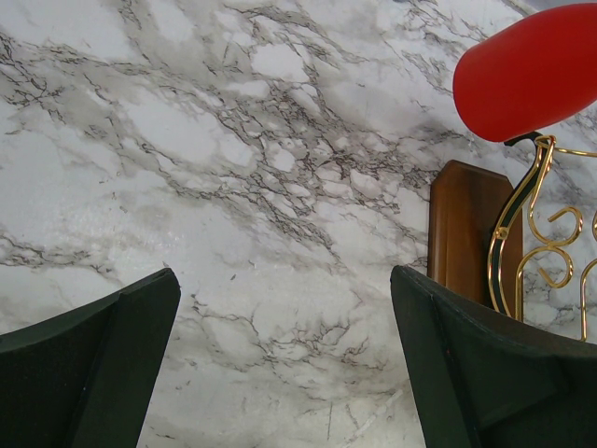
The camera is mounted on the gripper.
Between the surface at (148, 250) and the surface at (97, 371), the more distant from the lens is the surface at (148, 250).
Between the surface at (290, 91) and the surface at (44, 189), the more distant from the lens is the surface at (290, 91).
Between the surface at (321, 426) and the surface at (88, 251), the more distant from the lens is the surface at (321, 426).
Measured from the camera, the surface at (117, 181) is 28.4 cm away.
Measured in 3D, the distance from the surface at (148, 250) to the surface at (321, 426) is 21.2 cm.
